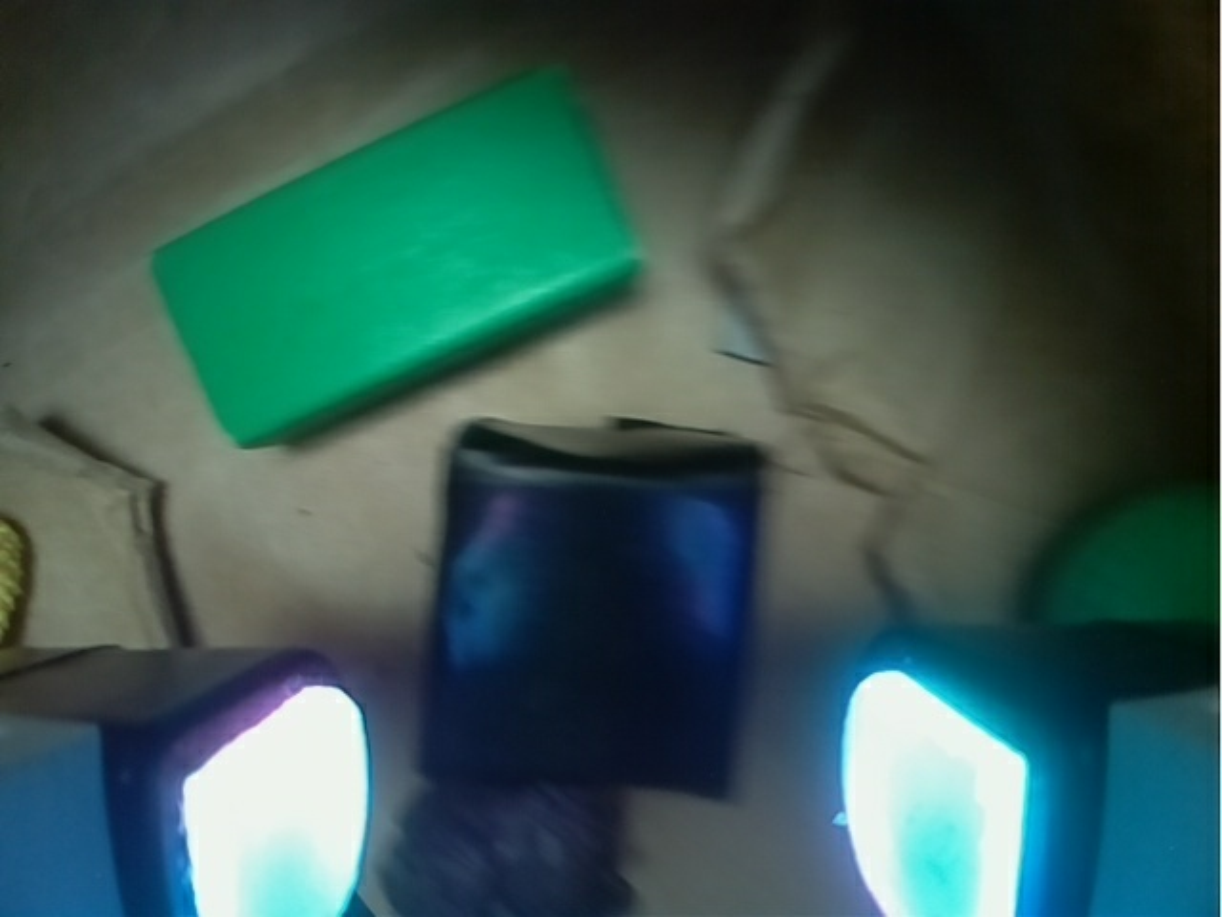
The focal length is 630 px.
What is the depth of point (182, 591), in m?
0.095
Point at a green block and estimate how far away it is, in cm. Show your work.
Position in the image: (472, 228)
Edge pixels: (190, 354), (603, 170)
Size in the image = √((603 − 190)² + (354 − 170)²) = 452 px
True size ≈ 5.9 cm
Distance from the camera = focal length × true size ÷ size in the image = 630 × 5.9 ÷ 452 = 8.2 cm
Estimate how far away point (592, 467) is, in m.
0.078
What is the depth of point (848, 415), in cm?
9.4
